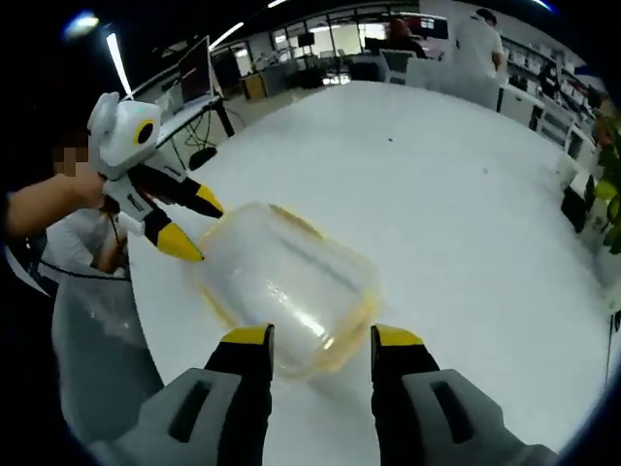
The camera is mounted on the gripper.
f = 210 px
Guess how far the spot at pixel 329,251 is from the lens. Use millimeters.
244 mm
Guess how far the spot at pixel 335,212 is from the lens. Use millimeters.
282 mm
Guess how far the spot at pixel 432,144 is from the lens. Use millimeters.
351 mm
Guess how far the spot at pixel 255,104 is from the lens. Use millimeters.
3607 mm
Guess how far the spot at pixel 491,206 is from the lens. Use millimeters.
232 mm
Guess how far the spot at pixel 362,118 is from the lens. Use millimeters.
469 mm
